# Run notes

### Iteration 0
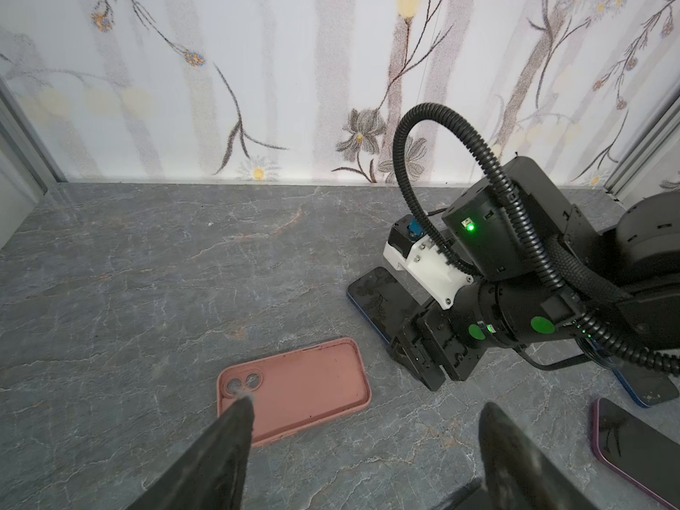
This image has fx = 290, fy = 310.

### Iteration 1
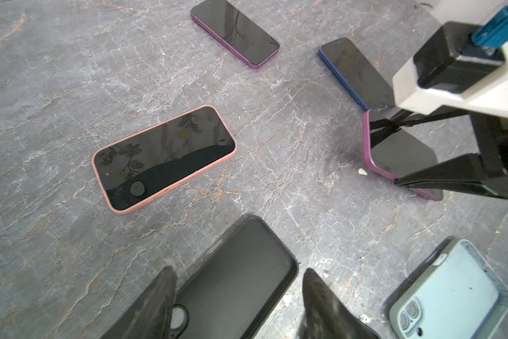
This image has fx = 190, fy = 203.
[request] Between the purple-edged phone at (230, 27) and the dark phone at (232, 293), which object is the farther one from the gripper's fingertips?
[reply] the purple-edged phone
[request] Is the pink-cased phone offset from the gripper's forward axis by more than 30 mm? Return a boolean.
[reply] false
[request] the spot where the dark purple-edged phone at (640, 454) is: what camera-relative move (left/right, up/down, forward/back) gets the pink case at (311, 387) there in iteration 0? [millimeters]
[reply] 357 mm to the right, then 72 mm down, then 7 mm forward
